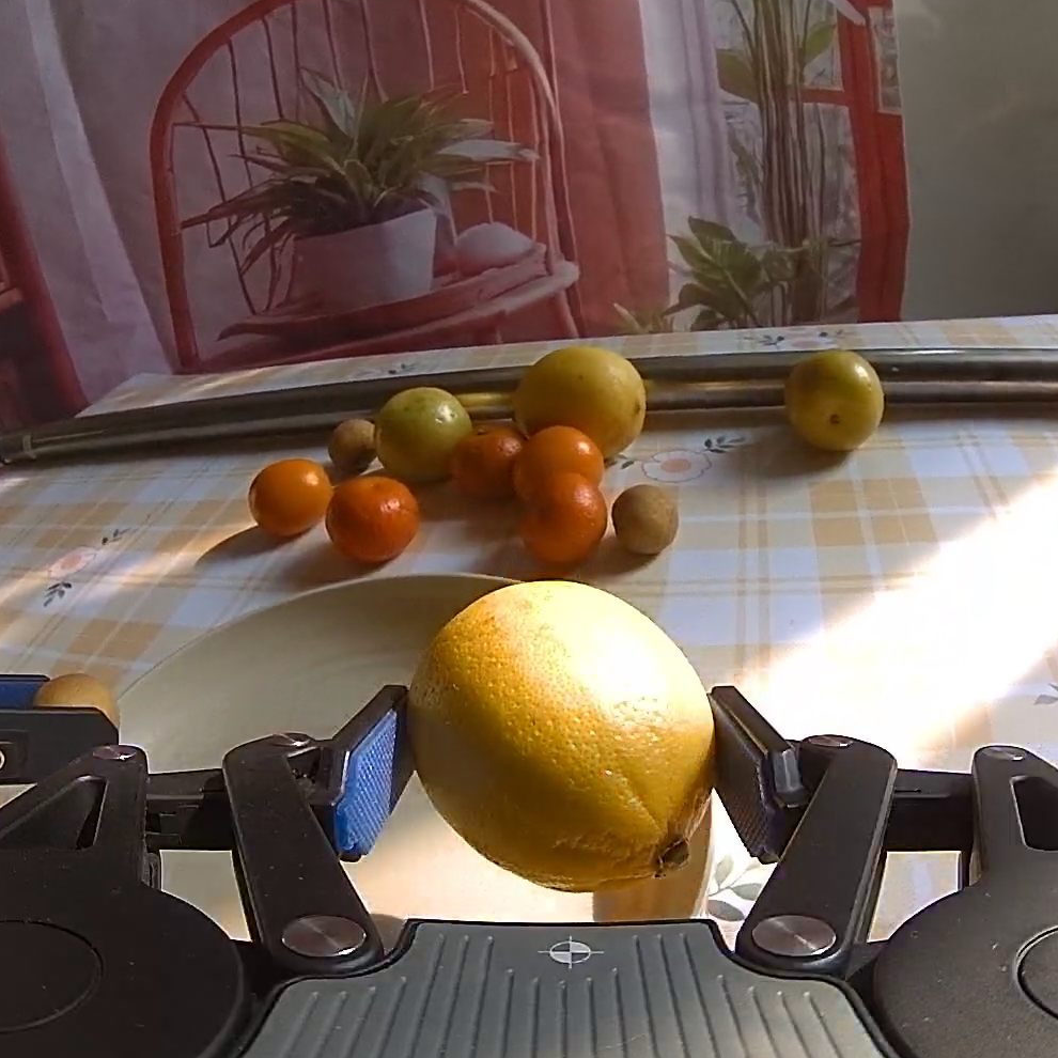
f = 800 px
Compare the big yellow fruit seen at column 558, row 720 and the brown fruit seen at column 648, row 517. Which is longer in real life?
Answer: the big yellow fruit
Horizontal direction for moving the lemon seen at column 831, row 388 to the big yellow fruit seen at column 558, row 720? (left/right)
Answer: left
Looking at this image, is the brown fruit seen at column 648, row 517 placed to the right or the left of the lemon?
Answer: left
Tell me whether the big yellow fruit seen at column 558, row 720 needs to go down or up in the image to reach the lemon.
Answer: up
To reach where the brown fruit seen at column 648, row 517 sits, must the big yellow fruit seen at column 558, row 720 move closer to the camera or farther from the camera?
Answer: farther
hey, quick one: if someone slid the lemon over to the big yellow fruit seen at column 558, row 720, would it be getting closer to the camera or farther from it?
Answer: closer
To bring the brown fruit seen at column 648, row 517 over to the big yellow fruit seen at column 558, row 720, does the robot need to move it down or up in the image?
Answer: down
